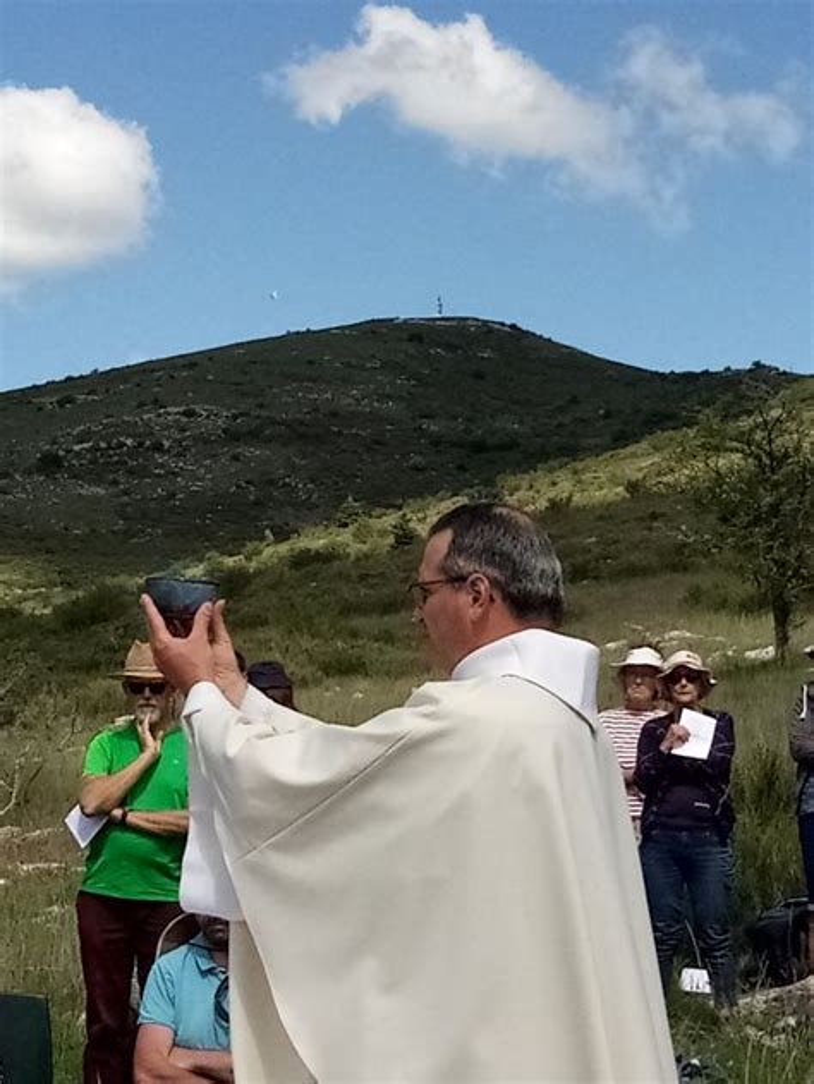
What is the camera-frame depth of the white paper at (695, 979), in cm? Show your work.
Opposite edges: (678, 983), (711, 983)
Physical size across the view: about 13.6 cm
Apparent size = 711 - 678 = 33 px
Focal length: about 1570 px
Distance from the camera = focal length * physical size / apparent size = 1570 * 13.6 / 33 = 647.0 cm
